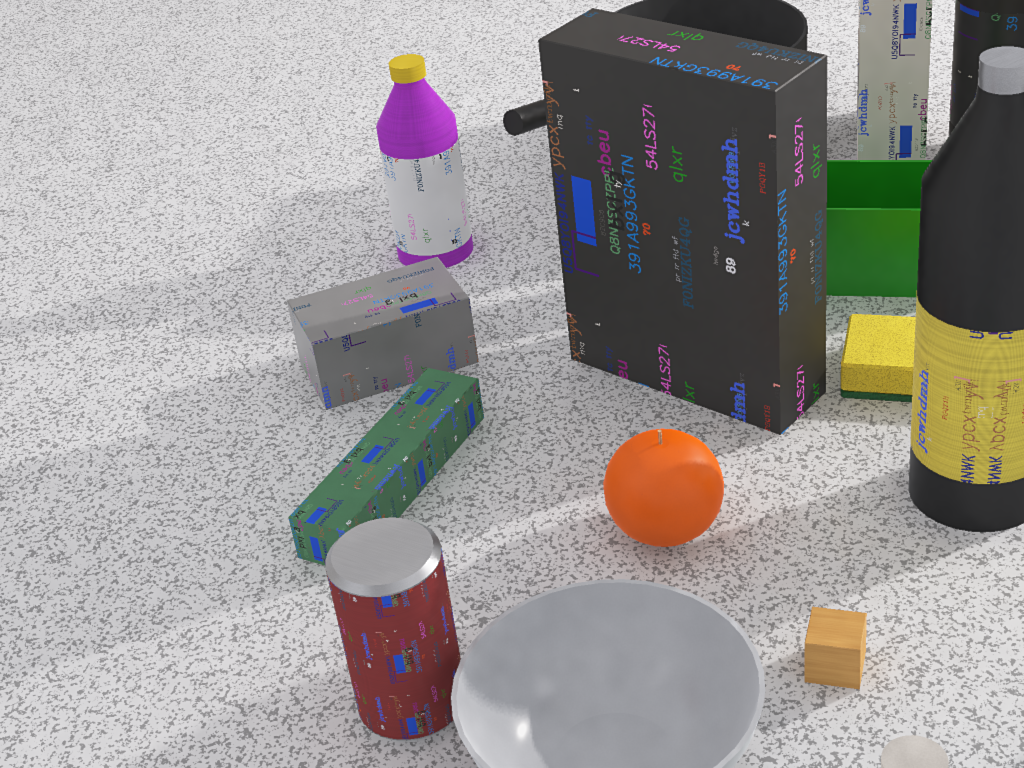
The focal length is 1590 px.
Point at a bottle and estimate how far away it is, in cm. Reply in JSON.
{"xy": [423, 169], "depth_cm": 133.6}
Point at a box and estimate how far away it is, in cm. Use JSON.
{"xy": [383, 331], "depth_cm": 121.4}
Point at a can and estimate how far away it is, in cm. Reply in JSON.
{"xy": [395, 626], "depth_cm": 88.1}
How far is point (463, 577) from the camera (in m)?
1.052
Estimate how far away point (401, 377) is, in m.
1.241
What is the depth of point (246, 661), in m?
1.008
